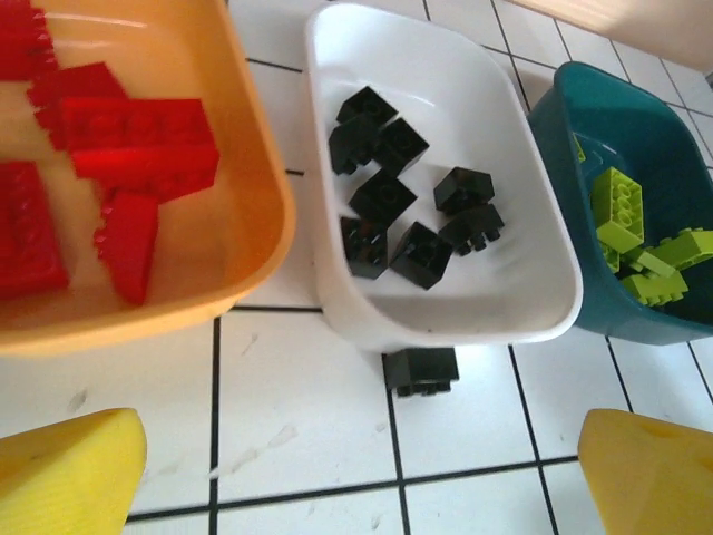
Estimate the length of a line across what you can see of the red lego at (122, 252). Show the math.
Actual size ≈ 4.9 cm
Endpoints: (116, 290), (132, 192)
Size in the image = sqrt((132 - 116)^2 + (290 - 192)^2) = 99 px
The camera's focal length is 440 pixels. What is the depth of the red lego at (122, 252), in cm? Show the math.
Distance from the camera = focal length * actual size / size in the image = 440 * 4.9 / 99 = 21.8 cm
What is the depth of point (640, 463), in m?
0.076
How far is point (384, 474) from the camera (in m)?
0.242
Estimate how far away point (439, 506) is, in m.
0.246
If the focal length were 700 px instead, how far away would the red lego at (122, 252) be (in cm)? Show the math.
Distance from the camera = focal length * actual size / size in the image = 700 * 4.9 / 99 = 34.6 cm
